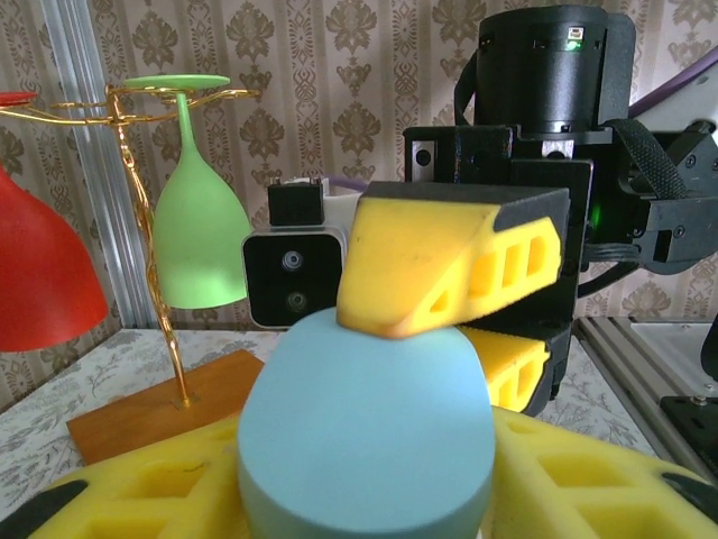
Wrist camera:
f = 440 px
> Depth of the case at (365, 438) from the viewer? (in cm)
6.3 centimeters.
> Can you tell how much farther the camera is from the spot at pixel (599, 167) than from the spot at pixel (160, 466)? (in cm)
15.5 centimeters.
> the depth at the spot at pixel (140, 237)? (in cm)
72.4 centimeters.
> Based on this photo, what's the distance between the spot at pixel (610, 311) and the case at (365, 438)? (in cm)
70.6 centimeters.
